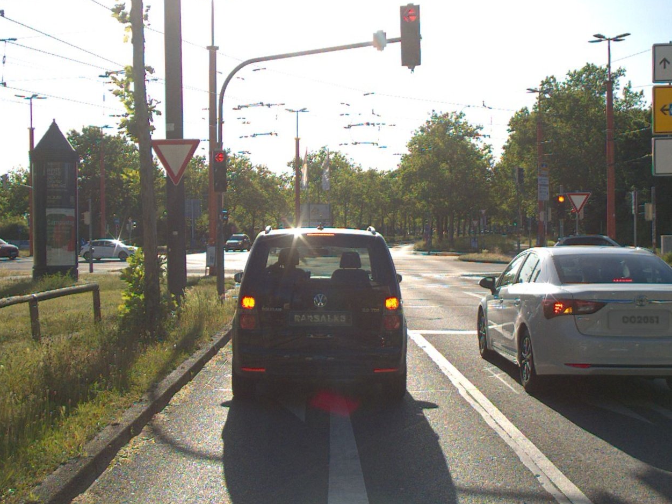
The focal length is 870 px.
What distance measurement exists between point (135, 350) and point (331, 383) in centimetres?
222

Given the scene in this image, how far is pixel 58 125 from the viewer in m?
30.3

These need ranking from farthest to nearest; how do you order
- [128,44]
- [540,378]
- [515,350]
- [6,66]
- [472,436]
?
[6,66] → [128,44] → [515,350] → [540,378] → [472,436]

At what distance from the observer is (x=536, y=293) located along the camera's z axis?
899 centimetres

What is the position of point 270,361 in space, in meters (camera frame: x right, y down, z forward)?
(-0.60, 0.96, 7.98)

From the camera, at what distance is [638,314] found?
8.20 meters

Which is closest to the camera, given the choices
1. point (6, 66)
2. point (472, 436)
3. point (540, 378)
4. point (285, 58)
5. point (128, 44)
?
point (472, 436)

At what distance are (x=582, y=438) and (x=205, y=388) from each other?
12.8 ft

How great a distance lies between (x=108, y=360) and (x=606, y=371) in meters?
4.96

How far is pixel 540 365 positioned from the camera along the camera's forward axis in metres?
8.71

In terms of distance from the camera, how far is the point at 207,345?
11296mm

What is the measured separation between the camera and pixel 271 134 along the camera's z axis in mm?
32726

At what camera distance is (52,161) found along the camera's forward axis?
29575 millimetres

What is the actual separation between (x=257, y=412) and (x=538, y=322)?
2.98m

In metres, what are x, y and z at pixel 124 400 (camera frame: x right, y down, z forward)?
(-1.81, 1.21, 7.42)

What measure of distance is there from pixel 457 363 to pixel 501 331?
0.70 m

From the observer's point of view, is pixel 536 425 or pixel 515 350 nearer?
pixel 536 425

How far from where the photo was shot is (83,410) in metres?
6.88

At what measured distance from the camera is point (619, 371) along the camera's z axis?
26.7ft

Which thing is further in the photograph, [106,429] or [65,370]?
[65,370]

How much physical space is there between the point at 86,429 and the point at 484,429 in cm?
317

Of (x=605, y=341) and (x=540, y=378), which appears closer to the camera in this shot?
(x=605, y=341)

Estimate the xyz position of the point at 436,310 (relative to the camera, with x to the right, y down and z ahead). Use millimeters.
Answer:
(2249, 1248, 19409)
